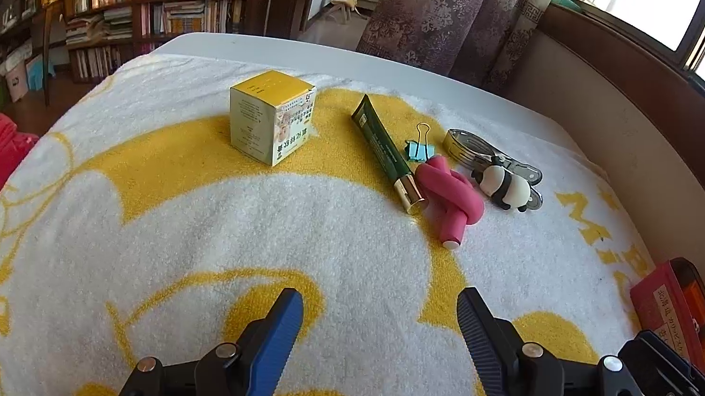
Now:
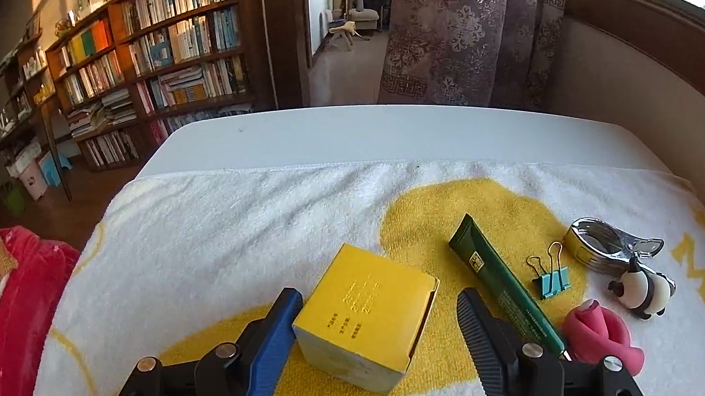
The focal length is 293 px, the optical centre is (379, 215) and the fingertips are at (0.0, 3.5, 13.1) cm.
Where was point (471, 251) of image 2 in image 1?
[361, 114]
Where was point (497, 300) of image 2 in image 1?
[370, 143]
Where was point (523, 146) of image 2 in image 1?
[442, 95]
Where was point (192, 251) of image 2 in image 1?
[180, 92]
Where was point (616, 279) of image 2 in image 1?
[478, 170]
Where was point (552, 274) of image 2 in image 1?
[419, 144]
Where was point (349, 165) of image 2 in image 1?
[303, 71]
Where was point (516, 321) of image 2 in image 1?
[378, 153]
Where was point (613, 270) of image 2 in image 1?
[479, 167]
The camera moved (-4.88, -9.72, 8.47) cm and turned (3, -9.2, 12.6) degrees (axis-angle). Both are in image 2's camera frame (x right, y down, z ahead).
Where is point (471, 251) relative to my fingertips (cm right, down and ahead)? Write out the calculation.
In image 1: (361, 114)
Lens distortion: small
Without the rotation = (361, 114) rotated by (-3, 9.2, -12.6) degrees = (388, 132)
Parallax in y = 132 - 251 = -119 px
Pixels from centre = 132 - 215 = -83 px
Depth = (focal length × move down - pixels from centre × move ahead) / parallax = (293 × (-9.72) - (-83) × 8.47) / (-119) = (-2847.96 - (-703.01)) / (-119) = -2144.95 / (-119) = 18.0 cm
Right of the camera ≈ 5.9 cm
Down from the camera ≈ 2.3 cm
From the fingertips = (right, down, depth) - fingertips = (5.9, 2.3, 18.0) - (0.0, 3.5, 13.1) = (5.9, -1.2, 4.9) cm
Between the fingers? no
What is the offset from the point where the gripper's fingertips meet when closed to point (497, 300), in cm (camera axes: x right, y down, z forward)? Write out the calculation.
In image 1: (370, 143)
Lens distortion: small
Without the rotation = (370, 143) rotated by (-3, 9.2, -12.6) degrees = (403, 157)
Parallax in y = 157 - 300 = -143 px
Pixels from centre = 157 - 215 = -58 px
Depth = (focal length × move down - pixels from centre × move ahead) / parallax = (293 × (-9.72) - (-58) × 8.47) / (-143) = (-2847.96 - (-491.26)) / (-143) = -2356.7 / (-143) = 16.5 cm
Right of the camera ≈ 7.3 cm
Down from the camera ≈ 5.2 cm
From the fingertips = (right, down, depth) - fingertips = (7.3, 5.2, 16.5) - (0.0, 3.5, 13.1) = (7.3, 1.7, 3.4) cm
Between the fingers? no
